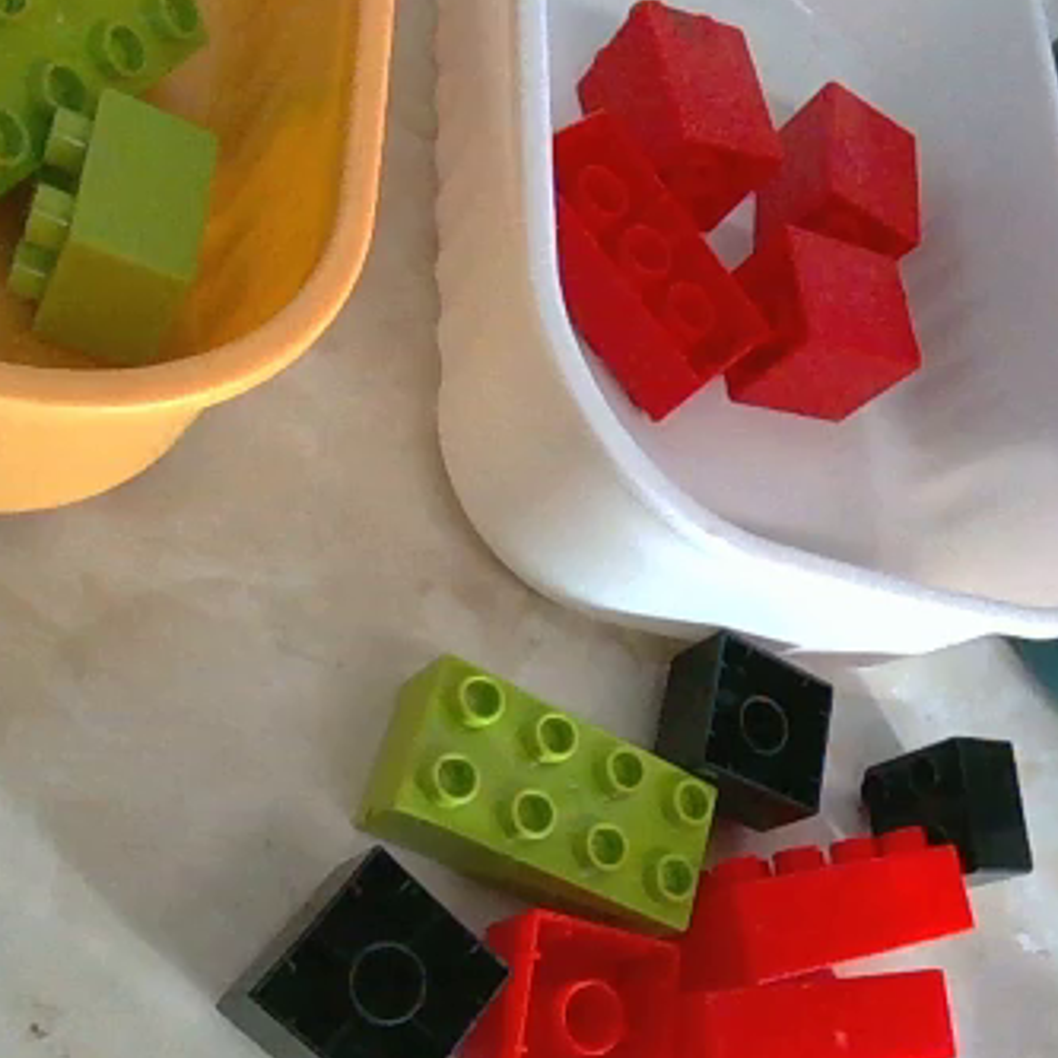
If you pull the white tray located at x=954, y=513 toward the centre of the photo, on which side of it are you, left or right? left
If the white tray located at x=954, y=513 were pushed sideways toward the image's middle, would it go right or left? left
